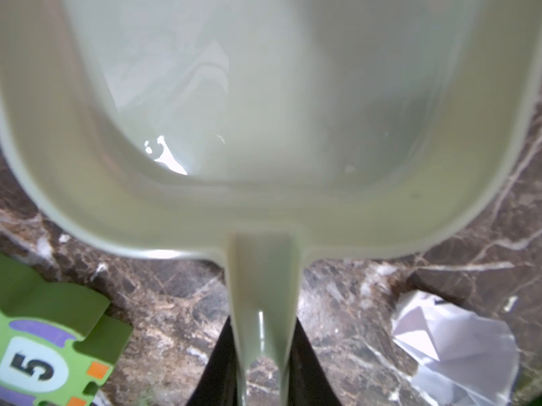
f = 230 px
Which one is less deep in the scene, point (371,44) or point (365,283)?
Point (371,44)
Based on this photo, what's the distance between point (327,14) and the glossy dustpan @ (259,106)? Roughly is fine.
33 millimeters
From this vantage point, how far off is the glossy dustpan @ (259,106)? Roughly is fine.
77 millimeters
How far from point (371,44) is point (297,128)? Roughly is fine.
33 millimeters
